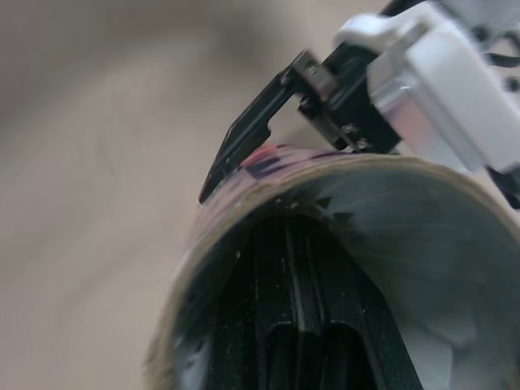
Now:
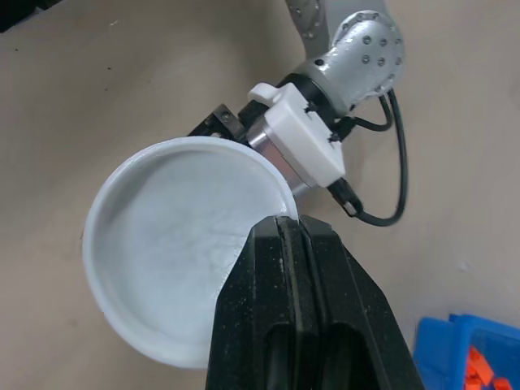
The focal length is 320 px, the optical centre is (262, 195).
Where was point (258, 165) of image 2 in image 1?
moved
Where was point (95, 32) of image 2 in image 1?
out of view
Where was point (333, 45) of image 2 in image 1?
moved
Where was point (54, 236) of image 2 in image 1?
out of view
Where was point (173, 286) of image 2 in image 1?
out of view
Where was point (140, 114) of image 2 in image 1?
out of view
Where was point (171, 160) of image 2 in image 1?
moved
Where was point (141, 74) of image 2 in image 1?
out of view
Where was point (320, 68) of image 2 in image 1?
moved
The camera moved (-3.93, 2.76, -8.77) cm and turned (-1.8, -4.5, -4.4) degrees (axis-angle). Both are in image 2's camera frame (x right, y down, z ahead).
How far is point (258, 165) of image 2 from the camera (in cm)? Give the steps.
Match in image 1: it moved, so can't triangulate
Depth ≈ 9.8 cm
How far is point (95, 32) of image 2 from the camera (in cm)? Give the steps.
Match in image 1: out of view, so can't triangulate
Depth ≈ 22.3 cm
